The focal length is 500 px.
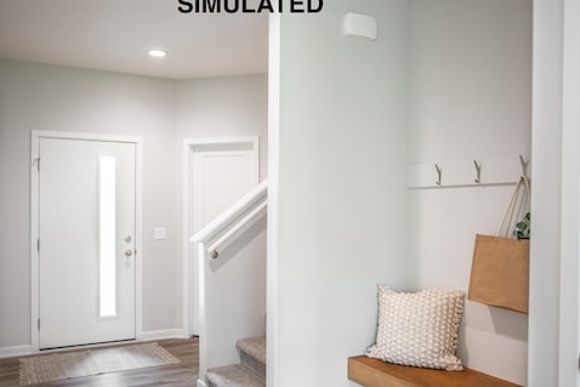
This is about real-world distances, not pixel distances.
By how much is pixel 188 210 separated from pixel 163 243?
43 cm

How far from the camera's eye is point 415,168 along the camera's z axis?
304 cm

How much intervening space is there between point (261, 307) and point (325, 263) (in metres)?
1.21

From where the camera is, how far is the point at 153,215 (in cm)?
513

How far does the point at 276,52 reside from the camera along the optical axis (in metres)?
2.68

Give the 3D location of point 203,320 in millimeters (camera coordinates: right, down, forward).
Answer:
(-631, 926, 3576)

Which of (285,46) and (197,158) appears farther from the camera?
(197,158)

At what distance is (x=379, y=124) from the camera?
300cm

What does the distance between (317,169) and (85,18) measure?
6.73 ft

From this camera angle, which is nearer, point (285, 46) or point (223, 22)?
point (285, 46)

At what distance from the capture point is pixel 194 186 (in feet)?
17.2

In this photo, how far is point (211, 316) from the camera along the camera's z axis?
3589 mm

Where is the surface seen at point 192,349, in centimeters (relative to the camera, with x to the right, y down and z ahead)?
(-93, 149, 468)

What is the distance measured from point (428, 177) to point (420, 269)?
554 mm

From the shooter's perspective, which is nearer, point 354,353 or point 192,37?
point 354,353

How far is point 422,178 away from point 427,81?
571 millimetres

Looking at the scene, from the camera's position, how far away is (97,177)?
16.0ft

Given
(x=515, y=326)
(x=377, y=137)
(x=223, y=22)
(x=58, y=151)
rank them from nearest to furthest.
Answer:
(x=515, y=326), (x=377, y=137), (x=223, y=22), (x=58, y=151)

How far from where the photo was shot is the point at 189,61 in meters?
4.56

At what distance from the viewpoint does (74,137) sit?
15.6ft

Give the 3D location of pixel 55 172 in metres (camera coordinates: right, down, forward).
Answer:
(-2.22, -0.19, 4.69)

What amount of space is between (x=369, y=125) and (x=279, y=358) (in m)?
1.42

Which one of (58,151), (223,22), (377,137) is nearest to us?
(377,137)
